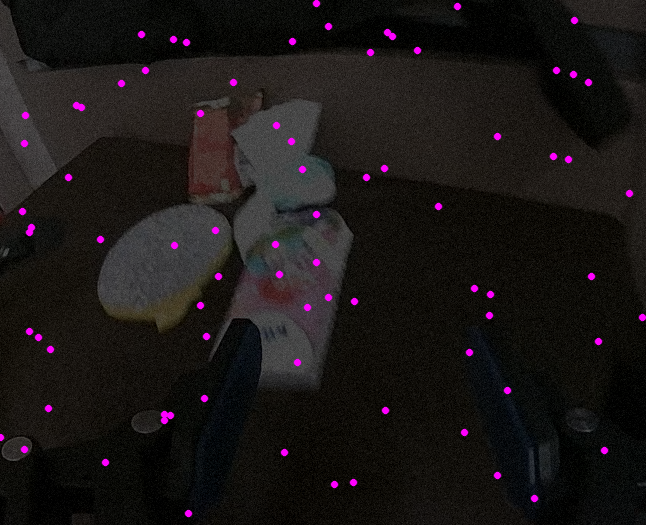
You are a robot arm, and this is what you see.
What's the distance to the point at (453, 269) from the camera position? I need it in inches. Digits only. 10.3
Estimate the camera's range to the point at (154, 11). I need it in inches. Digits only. 13.0
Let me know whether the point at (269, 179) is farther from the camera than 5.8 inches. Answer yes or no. yes
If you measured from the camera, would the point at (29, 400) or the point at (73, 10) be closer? point at (29, 400)
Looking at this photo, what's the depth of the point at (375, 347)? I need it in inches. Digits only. 9.3
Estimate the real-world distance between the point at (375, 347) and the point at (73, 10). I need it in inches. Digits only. 18.2
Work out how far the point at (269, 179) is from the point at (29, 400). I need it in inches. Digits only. 8.9
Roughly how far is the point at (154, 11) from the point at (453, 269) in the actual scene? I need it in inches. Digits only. 12.1
